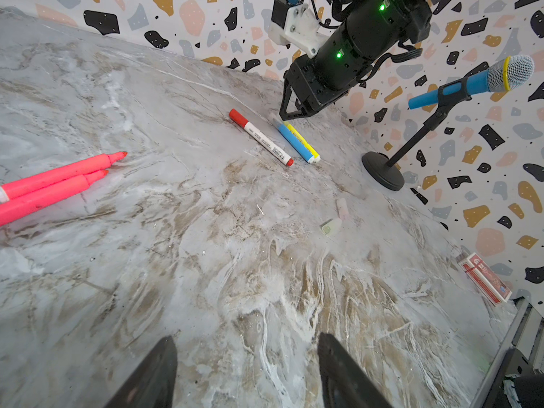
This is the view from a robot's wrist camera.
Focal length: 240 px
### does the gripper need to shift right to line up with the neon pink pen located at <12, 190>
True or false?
false

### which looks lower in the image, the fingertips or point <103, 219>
the fingertips

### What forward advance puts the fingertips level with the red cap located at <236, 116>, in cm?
40.3cm

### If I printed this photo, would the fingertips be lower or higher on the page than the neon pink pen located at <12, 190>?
lower

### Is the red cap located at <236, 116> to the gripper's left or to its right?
left

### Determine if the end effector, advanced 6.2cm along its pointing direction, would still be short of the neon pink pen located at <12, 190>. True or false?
true

